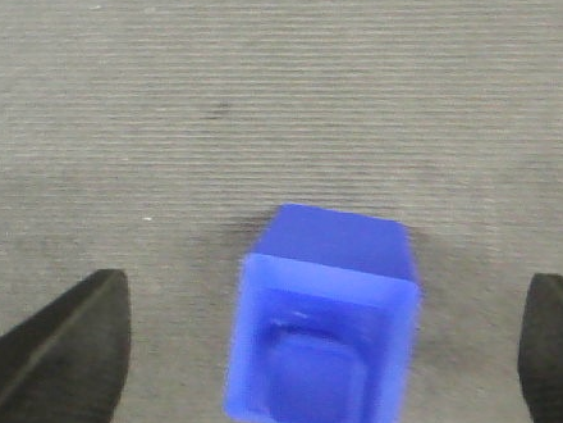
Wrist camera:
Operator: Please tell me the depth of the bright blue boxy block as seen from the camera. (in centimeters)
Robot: 15.7 cm
